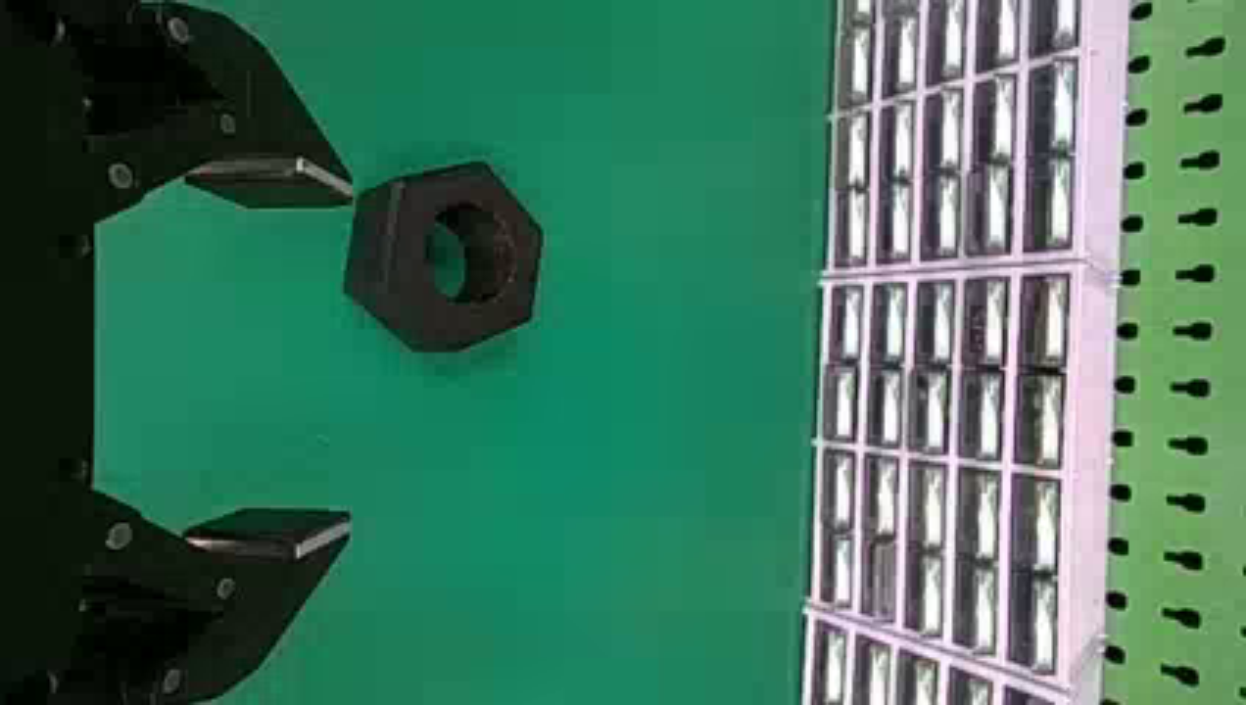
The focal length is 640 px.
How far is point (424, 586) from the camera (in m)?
0.352
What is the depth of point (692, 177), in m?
0.503
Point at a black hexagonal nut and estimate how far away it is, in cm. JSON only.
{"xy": [456, 198], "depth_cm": 30.4}
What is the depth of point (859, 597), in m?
0.595
